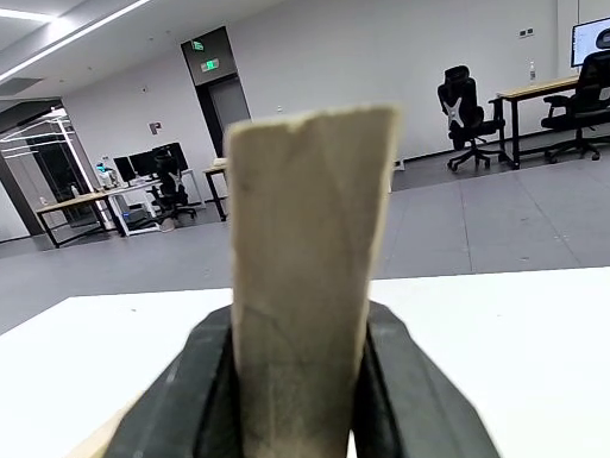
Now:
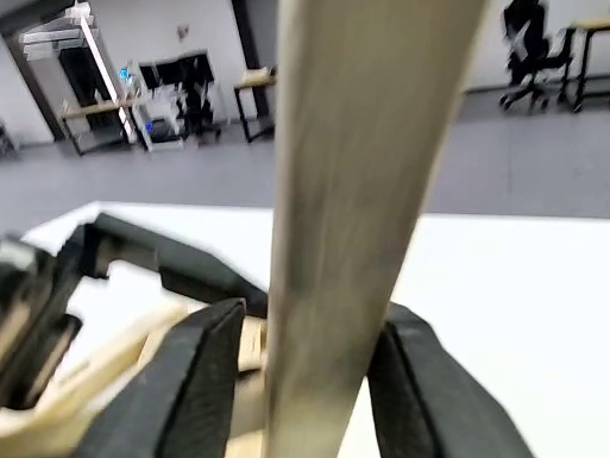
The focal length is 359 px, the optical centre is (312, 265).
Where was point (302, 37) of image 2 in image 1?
moved
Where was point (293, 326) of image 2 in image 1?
moved
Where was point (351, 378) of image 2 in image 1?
on the gripper
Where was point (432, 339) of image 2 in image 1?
on the gripper
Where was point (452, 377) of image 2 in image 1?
on the gripper
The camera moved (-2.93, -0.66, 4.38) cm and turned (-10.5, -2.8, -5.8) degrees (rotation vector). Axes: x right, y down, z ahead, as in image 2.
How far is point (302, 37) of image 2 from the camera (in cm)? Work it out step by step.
In image 1: it moved, so can't triangulate
Estimated depth ≈ 4.6 cm
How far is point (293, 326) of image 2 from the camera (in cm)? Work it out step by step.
In image 1: it moved, so can't triangulate
Estimated depth ≈ 7.2 cm
